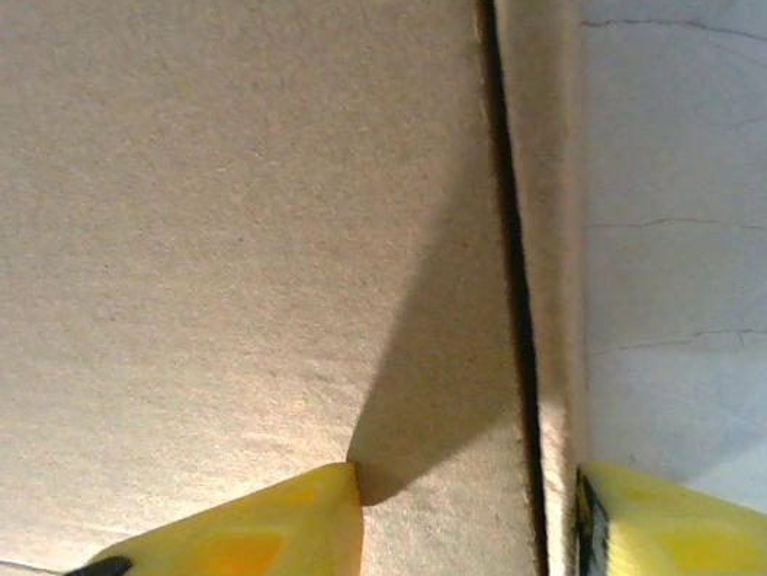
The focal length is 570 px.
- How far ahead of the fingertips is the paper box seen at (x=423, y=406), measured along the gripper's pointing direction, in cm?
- 0.5 cm
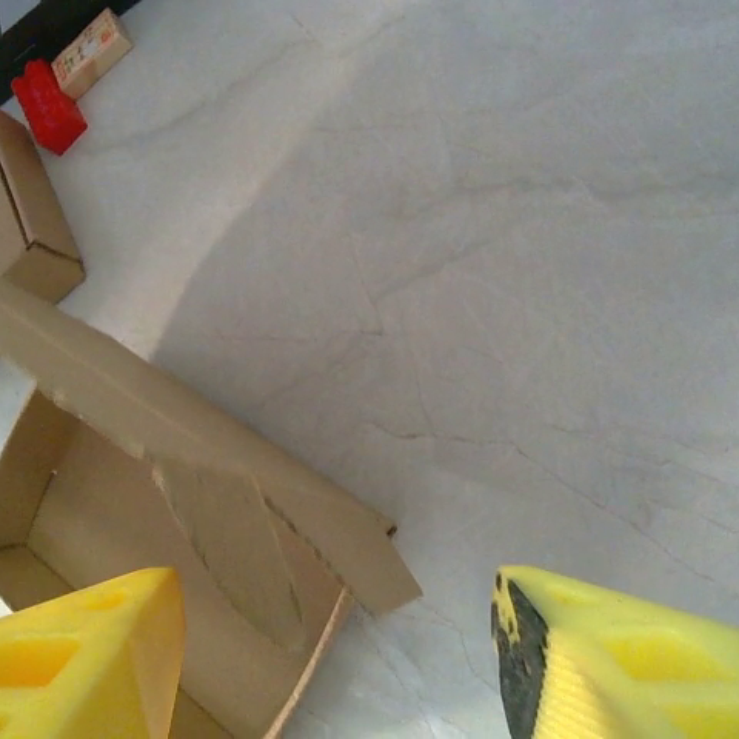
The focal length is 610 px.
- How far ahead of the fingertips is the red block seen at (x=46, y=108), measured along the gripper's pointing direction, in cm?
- 38.7 cm
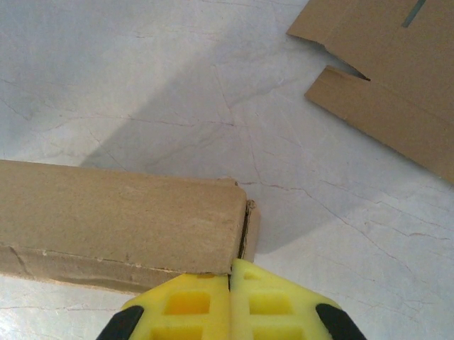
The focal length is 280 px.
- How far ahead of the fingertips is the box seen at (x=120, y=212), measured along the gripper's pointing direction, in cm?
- 1.9 cm
